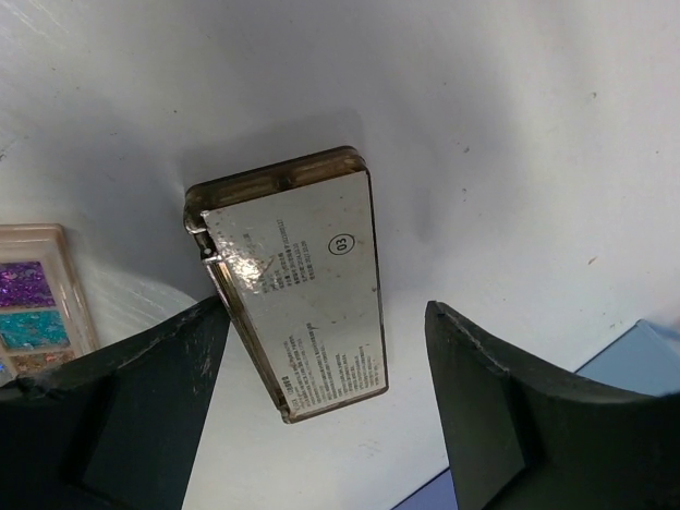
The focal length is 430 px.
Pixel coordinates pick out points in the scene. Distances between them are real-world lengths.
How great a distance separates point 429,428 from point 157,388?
0.730ft

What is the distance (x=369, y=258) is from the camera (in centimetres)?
13.8

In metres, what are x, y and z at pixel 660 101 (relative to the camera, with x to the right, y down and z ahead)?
(0.107, -0.051, 0.142)

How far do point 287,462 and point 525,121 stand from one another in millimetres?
221

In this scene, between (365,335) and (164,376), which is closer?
(164,376)

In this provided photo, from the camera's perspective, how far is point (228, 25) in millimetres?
93

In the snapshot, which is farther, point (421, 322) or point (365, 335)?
point (421, 322)

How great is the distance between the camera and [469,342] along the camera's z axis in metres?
0.10

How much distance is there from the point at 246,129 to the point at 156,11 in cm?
3.1

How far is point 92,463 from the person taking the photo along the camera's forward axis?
0.07 meters

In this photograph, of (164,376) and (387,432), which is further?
(387,432)

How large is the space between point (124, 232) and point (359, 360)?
0.331 feet

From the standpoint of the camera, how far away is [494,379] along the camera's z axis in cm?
8.0

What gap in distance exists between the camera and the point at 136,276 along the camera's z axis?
0.427 feet

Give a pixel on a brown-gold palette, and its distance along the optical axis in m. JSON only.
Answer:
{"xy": [301, 282], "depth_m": 0.136}

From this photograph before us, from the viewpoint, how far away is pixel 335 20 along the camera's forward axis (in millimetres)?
98

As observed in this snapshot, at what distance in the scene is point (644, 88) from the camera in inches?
5.37

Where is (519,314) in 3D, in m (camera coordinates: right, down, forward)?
(0.088, 0.029, 0.210)
